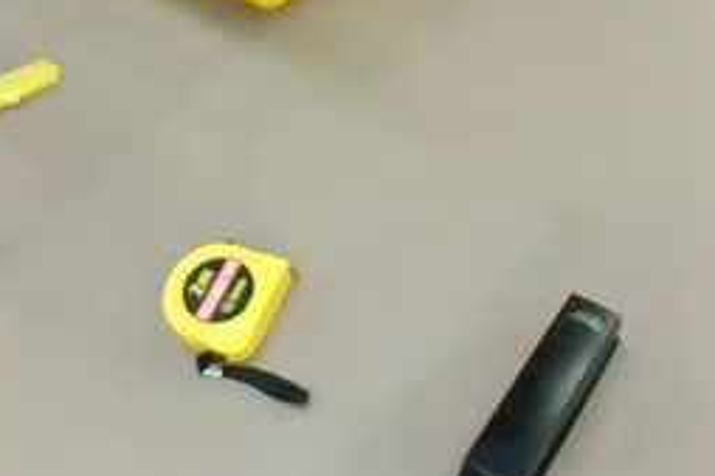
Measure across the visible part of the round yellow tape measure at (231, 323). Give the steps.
Real span ≈ 7.5 cm
Endpoints: (221, 243), (240, 382)
Span in the image = sqrt((240 - 221)^2 + (382 - 243)^2) = 140 px
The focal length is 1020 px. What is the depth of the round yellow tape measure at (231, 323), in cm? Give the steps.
Depth = focal length * real span / span in the image = 1020 * 7.5 / 140 = 54.6 cm
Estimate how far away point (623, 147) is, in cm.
55.0
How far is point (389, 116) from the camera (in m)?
0.590
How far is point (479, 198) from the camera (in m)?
0.551
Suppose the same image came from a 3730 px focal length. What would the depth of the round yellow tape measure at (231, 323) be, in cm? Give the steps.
Depth = focal length * real span / span in the image = 3730 * 7.5 / 140 = 199.8 cm
